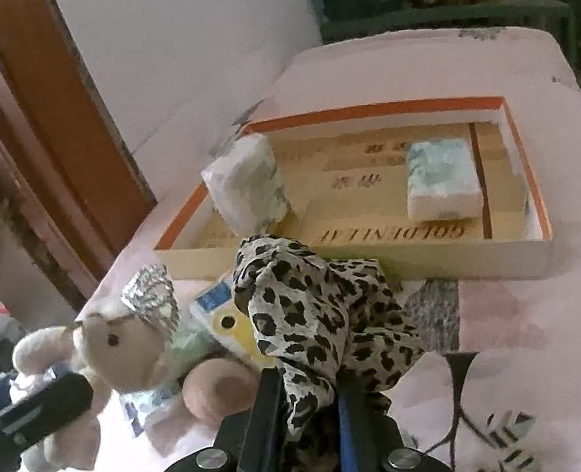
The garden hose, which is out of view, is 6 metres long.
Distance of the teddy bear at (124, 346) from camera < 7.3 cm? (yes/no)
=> No
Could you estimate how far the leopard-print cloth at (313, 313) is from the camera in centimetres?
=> About 11.7 cm
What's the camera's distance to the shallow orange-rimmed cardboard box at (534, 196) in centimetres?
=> About 24.7 cm
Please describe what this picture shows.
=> A dark gripper holds a crumpled black-and-white spotted cloth in front of a shallow box with an orange rim, with a plush toy and other small items to the left.
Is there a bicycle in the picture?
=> No, there is no bicycle in the picture.
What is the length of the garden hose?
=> The garden hose is 6 metres long.
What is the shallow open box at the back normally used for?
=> It is normally used for holding or storing items.
